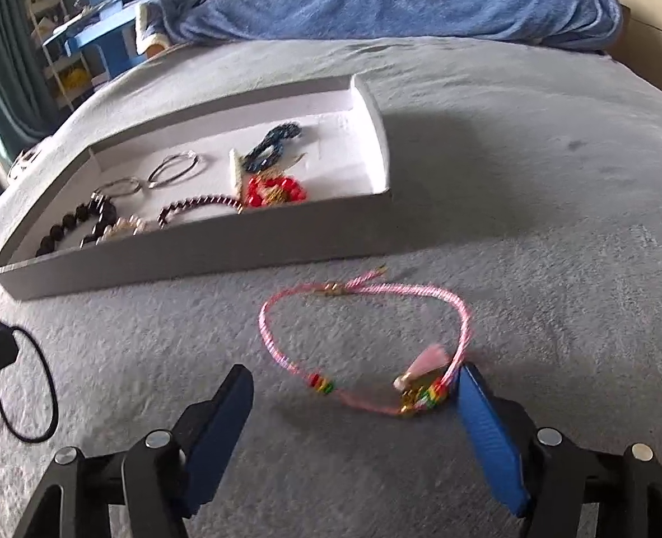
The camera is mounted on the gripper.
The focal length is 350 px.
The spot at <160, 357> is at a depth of 0.142 meters.
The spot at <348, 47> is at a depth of 0.527 meters.
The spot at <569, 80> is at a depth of 0.385 meters.
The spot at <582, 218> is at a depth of 0.168 meters.
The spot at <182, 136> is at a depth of 0.297 meters.
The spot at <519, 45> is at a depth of 0.565 meters.
